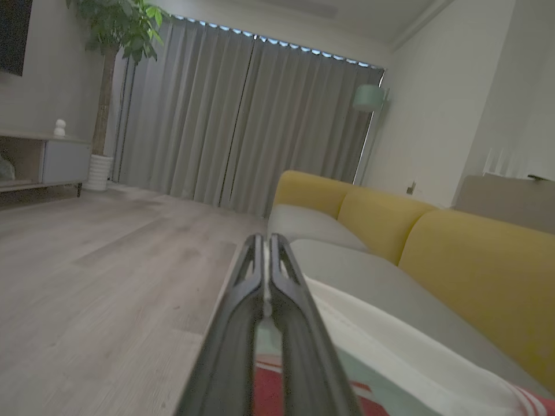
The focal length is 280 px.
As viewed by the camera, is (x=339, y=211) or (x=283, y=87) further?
(x=283, y=87)

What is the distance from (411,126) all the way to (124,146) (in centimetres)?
312.2

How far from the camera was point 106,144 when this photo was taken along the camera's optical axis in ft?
10.576

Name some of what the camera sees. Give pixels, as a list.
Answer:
- garment (385, 359)

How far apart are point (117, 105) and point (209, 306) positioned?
10.032ft

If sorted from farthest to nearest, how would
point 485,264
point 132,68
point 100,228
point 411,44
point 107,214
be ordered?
point 132,68
point 411,44
point 107,214
point 100,228
point 485,264

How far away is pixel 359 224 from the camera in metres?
2.110

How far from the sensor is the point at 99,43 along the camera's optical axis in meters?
2.604

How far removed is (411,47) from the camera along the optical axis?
2841 millimetres

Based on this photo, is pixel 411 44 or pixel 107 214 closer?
pixel 107 214

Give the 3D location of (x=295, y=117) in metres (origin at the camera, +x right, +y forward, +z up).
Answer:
(0.207, 3.445, 1.083)

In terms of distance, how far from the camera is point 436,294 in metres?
1.140

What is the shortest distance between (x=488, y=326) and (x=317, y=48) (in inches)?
129.70

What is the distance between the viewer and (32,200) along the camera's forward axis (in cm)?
197.5

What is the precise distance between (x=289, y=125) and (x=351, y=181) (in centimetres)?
103.3

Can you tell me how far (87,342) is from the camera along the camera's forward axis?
0.836 metres

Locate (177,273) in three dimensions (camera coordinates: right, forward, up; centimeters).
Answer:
(-53.5, 147.7, -34.9)

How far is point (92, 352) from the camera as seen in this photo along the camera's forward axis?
801 millimetres
